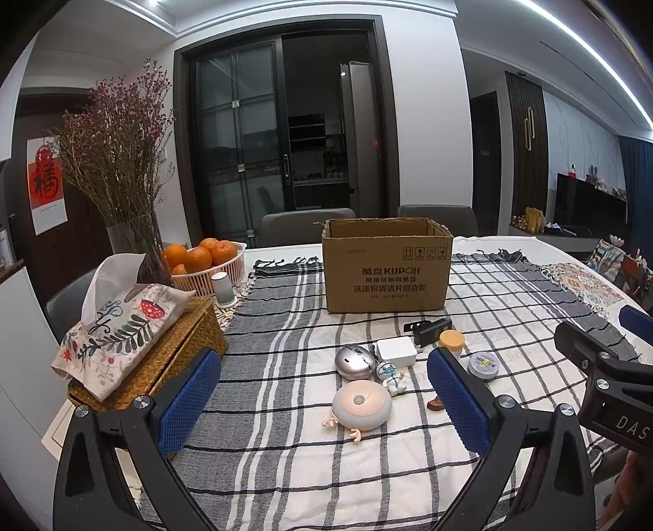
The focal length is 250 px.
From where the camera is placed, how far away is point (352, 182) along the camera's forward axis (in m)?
1.797

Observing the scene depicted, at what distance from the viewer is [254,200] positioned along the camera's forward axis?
1731mm

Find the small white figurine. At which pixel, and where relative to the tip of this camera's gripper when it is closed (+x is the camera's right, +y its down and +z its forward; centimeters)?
[390,374], offset (8.7, 9.1, 17.2)

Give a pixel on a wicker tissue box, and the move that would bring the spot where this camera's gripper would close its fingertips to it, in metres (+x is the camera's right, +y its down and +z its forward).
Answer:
(163, 351), offset (-0.198, 0.057, 0.126)

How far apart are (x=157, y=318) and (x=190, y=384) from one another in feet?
0.824

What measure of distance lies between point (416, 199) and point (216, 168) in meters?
1.462

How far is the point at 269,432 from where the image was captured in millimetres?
254

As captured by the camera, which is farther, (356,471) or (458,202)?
(458,202)

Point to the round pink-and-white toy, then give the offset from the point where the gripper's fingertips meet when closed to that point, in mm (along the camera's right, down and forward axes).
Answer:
[361, 404], offset (43, 107, 123)

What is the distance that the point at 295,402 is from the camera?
0.979ft

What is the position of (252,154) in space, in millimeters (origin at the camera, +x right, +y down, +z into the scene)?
(-506, -874, 1583)

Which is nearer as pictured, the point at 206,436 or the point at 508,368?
the point at 206,436

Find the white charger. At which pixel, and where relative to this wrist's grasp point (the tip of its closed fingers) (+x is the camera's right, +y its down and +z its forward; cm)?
[396,352], offset (10.4, 7.2, 20.7)

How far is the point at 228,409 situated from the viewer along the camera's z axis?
285mm

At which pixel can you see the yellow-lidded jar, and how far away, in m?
(452, 341), 0.317 m

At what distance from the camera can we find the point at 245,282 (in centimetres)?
62.5

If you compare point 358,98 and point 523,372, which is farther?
point 358,98

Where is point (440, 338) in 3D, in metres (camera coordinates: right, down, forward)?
(0.170, 0.088, 0.329)

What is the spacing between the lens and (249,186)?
168.4 cm

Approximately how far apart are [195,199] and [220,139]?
0.496 m

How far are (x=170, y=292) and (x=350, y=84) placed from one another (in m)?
1.906

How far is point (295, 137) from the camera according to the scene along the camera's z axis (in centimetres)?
327.3

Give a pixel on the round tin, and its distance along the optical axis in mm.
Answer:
(484,364), 289 mm
